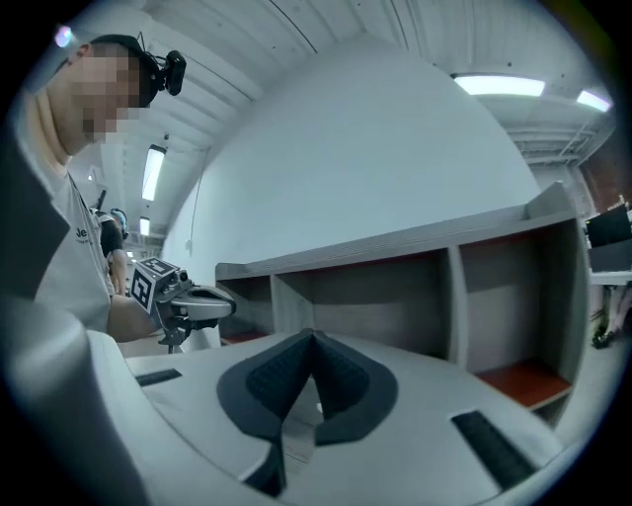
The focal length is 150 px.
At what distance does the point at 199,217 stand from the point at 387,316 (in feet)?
4.75

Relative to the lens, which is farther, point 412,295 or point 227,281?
point 227,281

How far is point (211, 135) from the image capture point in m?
1.25

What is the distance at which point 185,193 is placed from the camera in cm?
171.8

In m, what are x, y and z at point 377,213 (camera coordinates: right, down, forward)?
(0.141, -0.088, 0.327)

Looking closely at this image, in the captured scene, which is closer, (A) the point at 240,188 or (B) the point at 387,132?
(B) the point at 387,132

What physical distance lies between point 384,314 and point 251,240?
0.54m

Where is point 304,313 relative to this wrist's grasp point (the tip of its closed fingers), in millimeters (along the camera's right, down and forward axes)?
(-23, 97, 238)

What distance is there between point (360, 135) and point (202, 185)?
1.52m

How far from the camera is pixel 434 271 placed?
9.65 inches

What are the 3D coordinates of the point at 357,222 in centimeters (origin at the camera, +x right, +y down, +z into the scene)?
(10.0, -7.0, 35.2)

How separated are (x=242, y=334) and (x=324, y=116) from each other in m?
0.87

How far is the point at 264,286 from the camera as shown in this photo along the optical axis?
0.49 m

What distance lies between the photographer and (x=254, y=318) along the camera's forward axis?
1.661 ft

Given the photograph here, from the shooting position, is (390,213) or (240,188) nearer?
(390,213)

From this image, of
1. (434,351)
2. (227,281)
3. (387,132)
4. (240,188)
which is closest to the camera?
(434,351)

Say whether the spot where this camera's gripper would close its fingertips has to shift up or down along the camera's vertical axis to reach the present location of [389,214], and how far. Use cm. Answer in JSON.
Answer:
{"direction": "up", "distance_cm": 13.6}

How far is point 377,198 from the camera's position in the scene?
330 millimetres

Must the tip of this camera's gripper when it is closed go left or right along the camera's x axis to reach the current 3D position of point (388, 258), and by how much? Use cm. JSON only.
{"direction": "right", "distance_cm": 9.9}

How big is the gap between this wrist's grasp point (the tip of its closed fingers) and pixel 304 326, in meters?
0.26

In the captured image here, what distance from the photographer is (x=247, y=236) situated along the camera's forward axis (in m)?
0.60

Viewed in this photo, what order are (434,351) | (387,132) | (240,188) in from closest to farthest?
(434,351) → (387,132) → (240,188)

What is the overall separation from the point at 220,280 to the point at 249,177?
0.52m

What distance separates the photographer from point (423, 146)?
27.4 cm

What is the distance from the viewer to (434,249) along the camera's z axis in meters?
0.15

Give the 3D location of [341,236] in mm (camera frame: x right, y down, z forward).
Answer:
(61, -38, 372)

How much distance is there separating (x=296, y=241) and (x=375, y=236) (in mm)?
233
